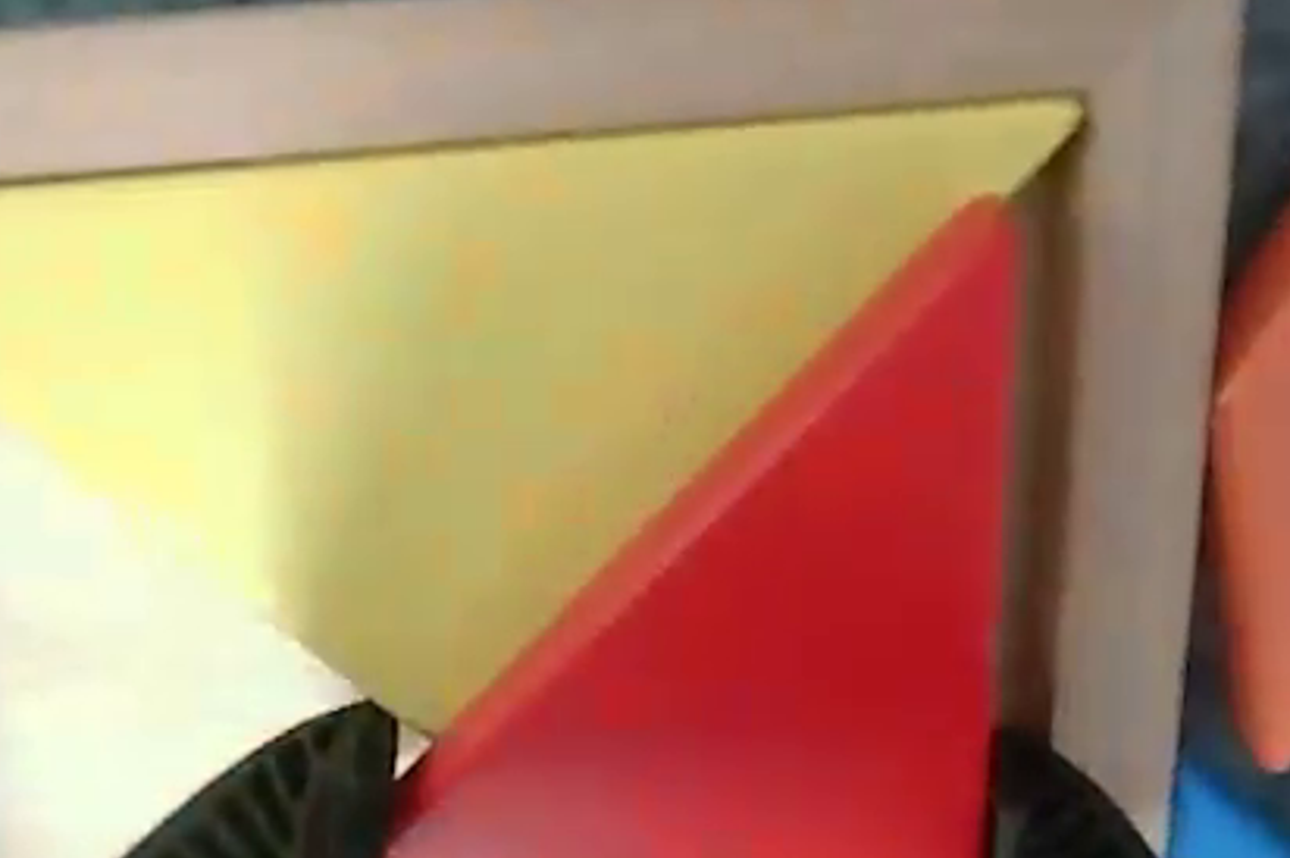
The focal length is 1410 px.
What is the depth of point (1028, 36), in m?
0.100
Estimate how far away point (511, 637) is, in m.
0.120
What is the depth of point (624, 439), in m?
0.113
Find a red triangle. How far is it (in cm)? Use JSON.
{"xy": [699, 818], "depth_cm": 11.4}
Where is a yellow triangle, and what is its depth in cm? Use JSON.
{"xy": [402, 386], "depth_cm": 11.3}
